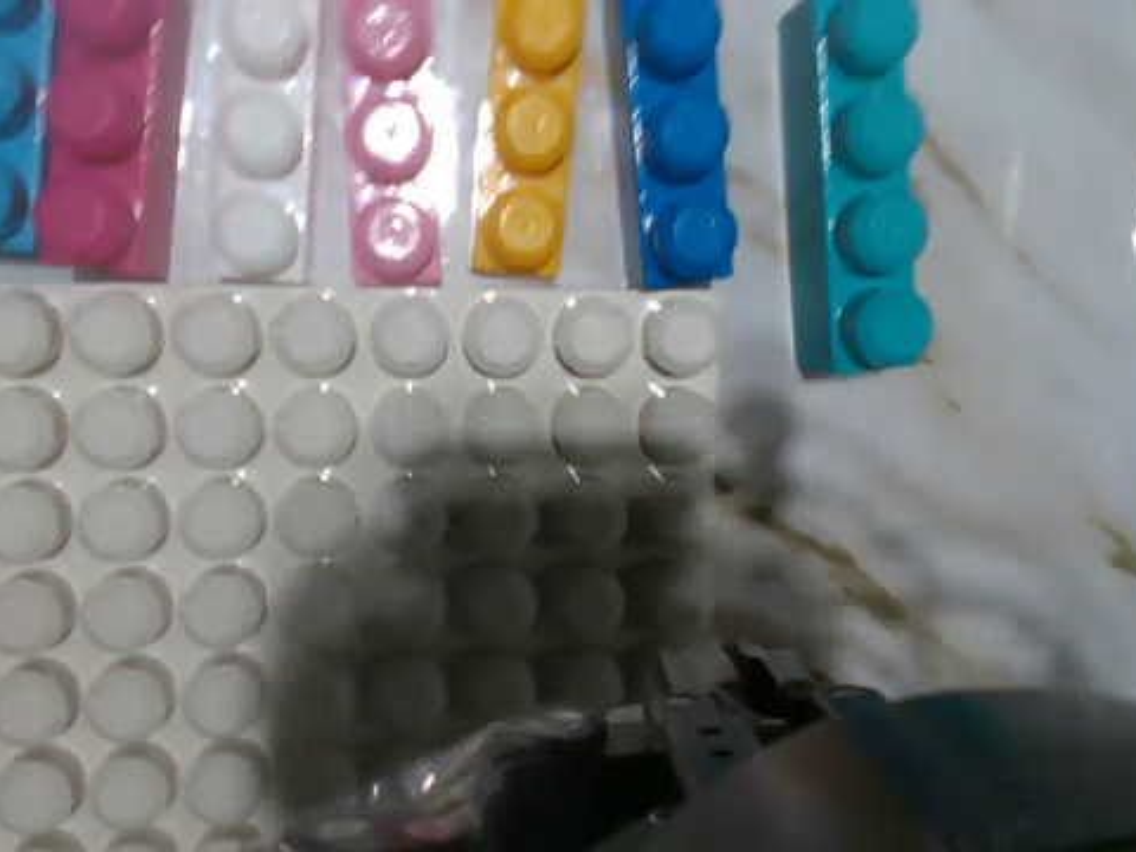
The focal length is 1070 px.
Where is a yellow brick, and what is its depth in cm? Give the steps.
Position in the image: (521, 164)
Edge pixels: (481, 131), (570, 140)
Apparent span = √((570 - 481)² + (140 - 131)²) = 89 px
Physical span ≈ 3.1 cm
Depth = focal length · physical span / apparent span = 1070 · 3.1 / 89 = 37.3 cm
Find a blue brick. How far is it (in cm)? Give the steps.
Position in the image: (853, 126)
Edge pixels: (786, 190), (907, 184)
Apparent span = √((907 - 786)² + (190 - 184)²) = 121 px
Physical span ≈ 4.1 cm
Depth = focal length · physical span / apparent span = 1070 · 4.1 / 121 = 36.3 cm
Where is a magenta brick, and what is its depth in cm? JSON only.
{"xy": [81, 185], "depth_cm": 32.5}
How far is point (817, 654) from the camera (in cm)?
42.2
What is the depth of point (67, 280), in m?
0.349
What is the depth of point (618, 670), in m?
0.382
